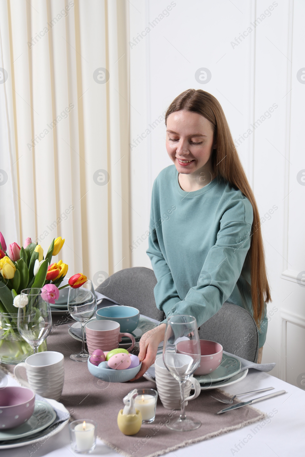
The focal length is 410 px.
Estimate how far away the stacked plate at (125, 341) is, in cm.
120.5
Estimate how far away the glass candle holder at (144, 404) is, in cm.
77.7
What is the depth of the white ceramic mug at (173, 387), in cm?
82.8
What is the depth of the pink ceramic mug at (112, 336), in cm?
102.6
